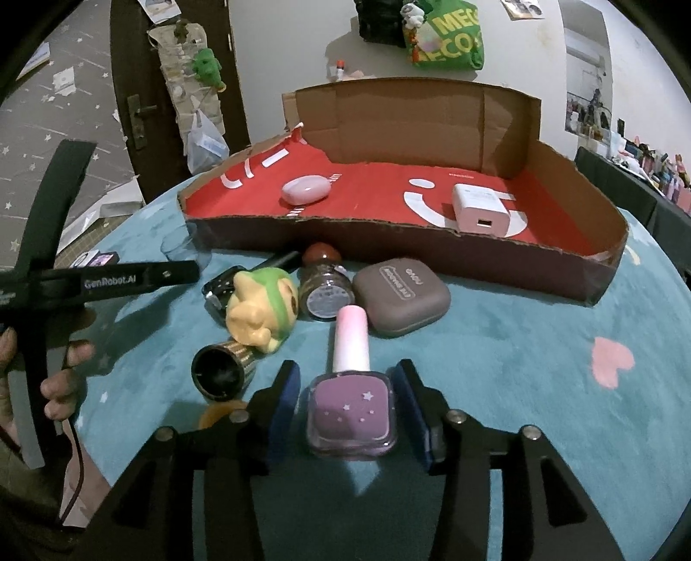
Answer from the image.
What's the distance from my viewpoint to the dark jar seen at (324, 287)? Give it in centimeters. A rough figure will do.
~14 centimeters

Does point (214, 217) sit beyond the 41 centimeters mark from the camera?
No

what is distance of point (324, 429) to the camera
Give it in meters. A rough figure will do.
~0.09 meters

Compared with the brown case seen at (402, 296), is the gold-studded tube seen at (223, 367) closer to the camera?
Yes

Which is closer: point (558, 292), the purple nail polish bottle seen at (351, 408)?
The purple nail polish bottle seen at (351, 408)

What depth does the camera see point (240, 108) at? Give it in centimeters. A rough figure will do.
~118 centimeters

